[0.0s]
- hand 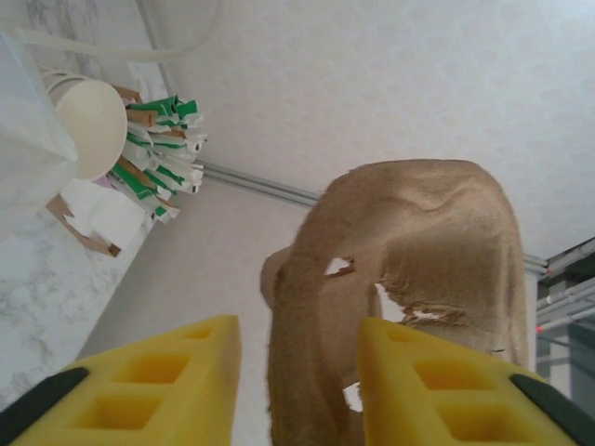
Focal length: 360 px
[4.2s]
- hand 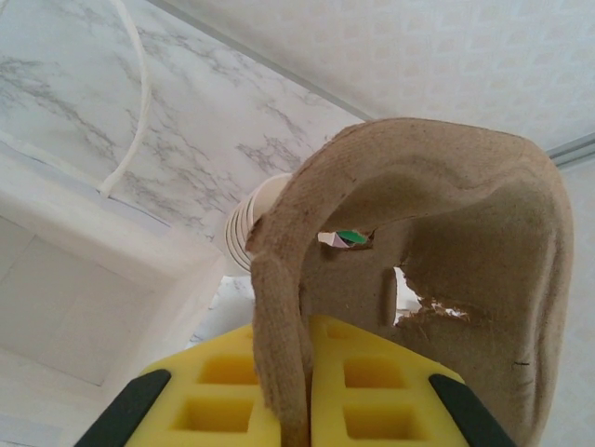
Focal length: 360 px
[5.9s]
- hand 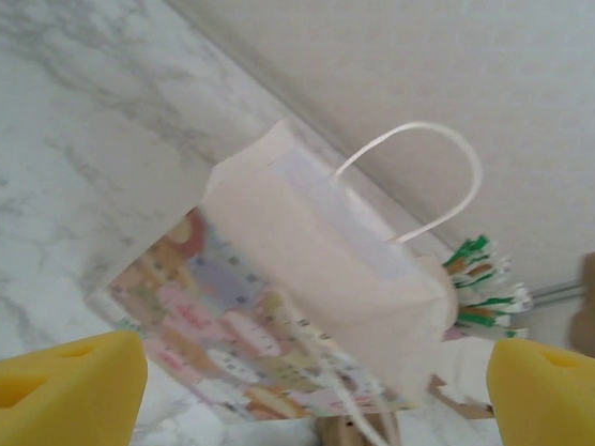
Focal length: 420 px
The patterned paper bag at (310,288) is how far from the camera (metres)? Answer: 0.44 meters
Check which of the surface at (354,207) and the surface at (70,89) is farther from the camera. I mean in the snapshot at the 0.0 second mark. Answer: the surface at (70,89)
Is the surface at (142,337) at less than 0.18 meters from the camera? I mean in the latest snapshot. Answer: no
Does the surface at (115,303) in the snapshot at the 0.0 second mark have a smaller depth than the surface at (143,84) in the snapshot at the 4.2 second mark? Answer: no
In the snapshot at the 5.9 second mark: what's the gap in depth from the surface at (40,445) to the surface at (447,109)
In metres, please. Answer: 0.63 meters
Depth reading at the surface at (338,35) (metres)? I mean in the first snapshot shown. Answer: 0.55 meters
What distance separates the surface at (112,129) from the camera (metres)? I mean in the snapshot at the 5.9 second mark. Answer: 0.52 meters
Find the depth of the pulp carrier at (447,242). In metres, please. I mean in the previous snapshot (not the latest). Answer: 0.11 meters
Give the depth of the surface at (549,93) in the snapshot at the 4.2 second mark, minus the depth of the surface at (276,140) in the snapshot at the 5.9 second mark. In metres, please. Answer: 0.29 meters
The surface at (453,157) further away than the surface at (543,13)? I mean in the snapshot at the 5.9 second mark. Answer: yes
